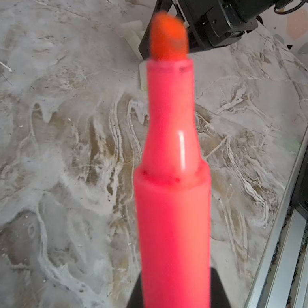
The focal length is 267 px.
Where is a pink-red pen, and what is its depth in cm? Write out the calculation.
Position in the image: (174, 192)
Edges: (134, 185), (211, 185)
Size in the image = 211 - 134 = 77 px
Actual size ≈ 1.5 cm
Depth = focal length × actual size / size in the image = 267 × 1.5 / 77 = 5.2 cm
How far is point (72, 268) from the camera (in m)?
0.198
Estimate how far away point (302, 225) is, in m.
0.335
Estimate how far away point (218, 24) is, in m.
0.207
